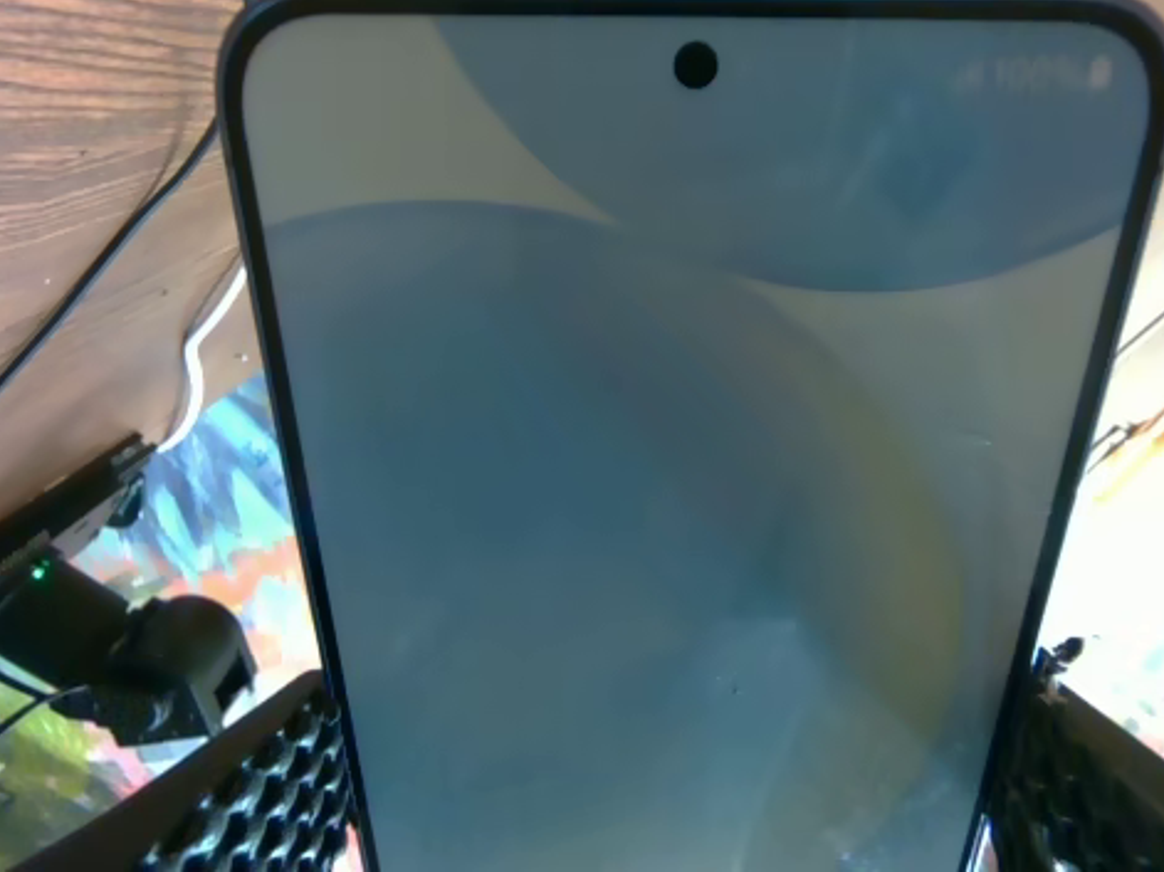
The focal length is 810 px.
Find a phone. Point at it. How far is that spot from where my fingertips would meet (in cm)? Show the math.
Where the fingertips would meet: at (631, 712), depth ≈ 9.5 cm
Phone: at (690, 243), depth ≈ 6.9 cm
Ahead = object depth - fingertip depth = 6.9 - 9.5 = -2.6 cm
Right of the fingertips ≈ 0.5 cm
Down from the fingertips ≈ -4.9 cm
Distance = sqrt(ahead^2 + right^2 + down^2) = sqrt((-2.6)^2 + 0.5^2 + (-4.9)^2) = 5.6 cm
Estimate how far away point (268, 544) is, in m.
1.156
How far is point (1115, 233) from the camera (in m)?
0.066
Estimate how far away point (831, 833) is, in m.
0.094
